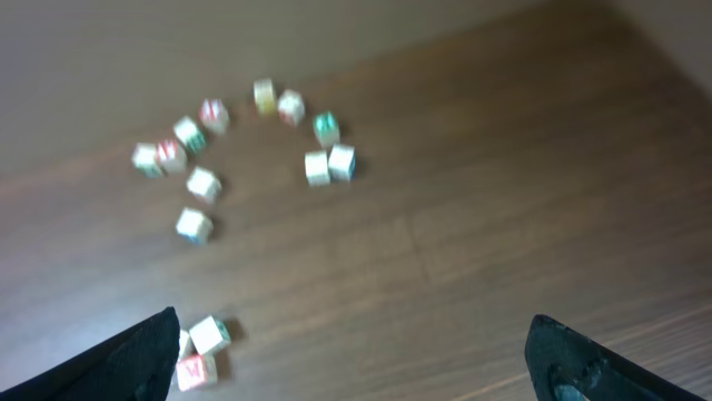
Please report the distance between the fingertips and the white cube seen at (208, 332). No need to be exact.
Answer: 37cm
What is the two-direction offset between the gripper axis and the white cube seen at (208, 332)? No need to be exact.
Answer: left by 17cm / down by 24cm
